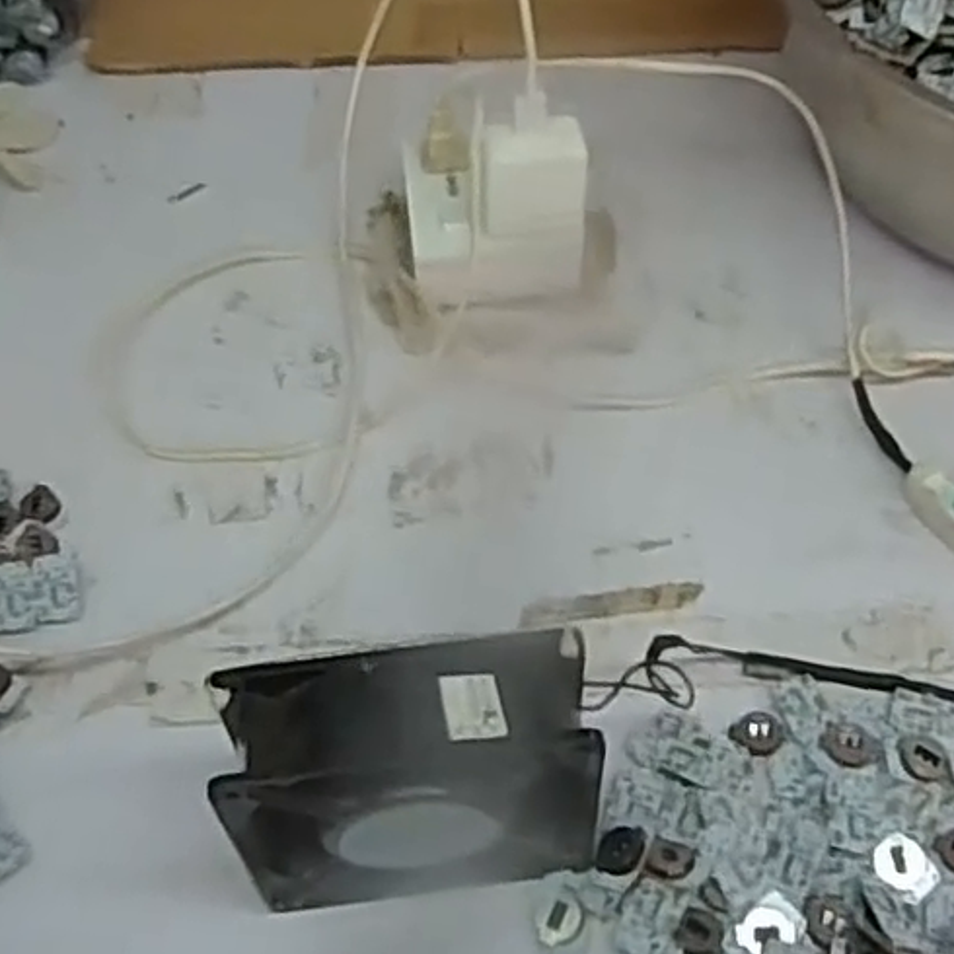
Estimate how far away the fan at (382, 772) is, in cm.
40.9
